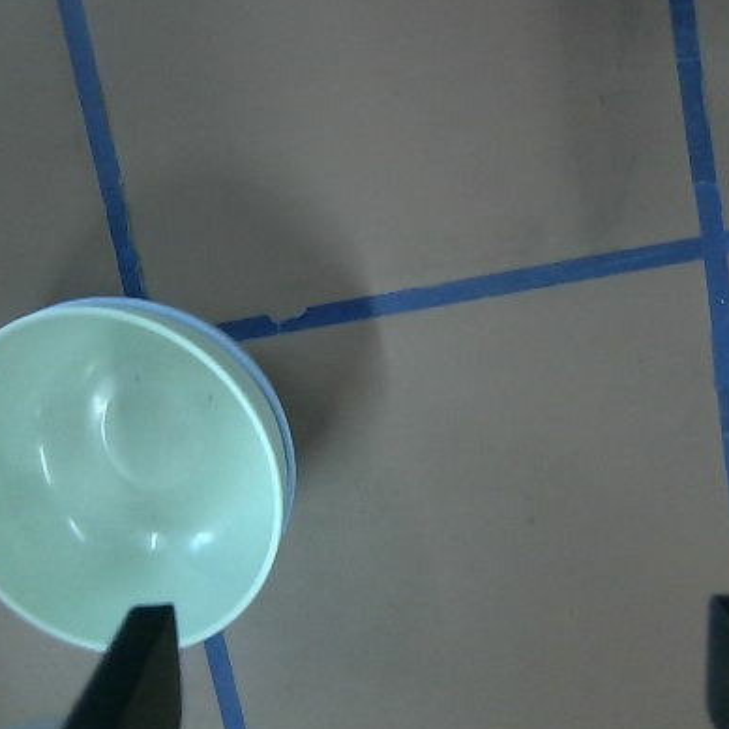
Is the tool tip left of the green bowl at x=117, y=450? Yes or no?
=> no
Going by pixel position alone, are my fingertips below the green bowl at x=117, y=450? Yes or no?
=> yes
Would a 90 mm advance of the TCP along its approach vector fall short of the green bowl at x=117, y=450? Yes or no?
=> yes
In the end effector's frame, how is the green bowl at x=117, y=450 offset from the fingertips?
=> left: 123 mm; down: 29 mm; forward: 215 mm
